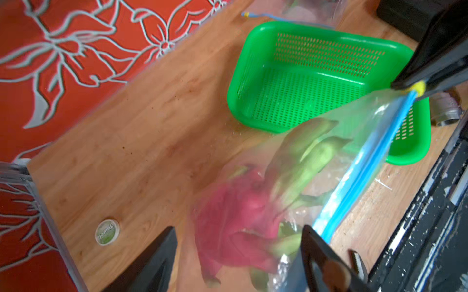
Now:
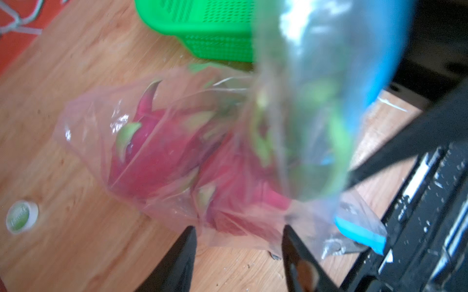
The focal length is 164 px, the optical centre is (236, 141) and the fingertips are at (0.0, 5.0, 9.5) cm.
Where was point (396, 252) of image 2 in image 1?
[384, 289]
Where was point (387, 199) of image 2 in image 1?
[378, 250]
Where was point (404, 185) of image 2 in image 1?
[389, 241]
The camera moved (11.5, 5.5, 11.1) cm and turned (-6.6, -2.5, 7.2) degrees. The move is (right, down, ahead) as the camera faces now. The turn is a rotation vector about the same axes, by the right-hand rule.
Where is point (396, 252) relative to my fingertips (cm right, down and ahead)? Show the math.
In image 1: (384, 289)
Lens distortion: small
Corrected for the turn = (384, 289) rotated by (6.6, 2.5, -7.2) degrees = (400, 245)
Disparity in y = 245 - 252 = -7 px, too small to triangulate
Depth: about 20.4 cm
Right of the camera: about 19.9 cm
Down from the camera: about 13.0 cm
Offset = (right, down, depth) - fingertips = (19.9, 13.0, 20.4) - (0.0, 5.0, 9.5) = (19.9, 8.0, 10.9) cm
Is that point where the fingertips would close? no
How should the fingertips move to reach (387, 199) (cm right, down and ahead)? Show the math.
In image 1: (378, 250)
Lens distortion: small, but non-square pixels can throw off triangulation
Depth: about 21.6 cm
Right of the camera: about 19.9 cm
Down from the camera: about 7.3 cm
Offset = (right, down, depth) - fingertips = (19.9, 7.3, 21.6) - (0.0, 5.0, 9.5) = (19.9, 2.3, 12.1) cm
Is that point where the fingertips would close? no
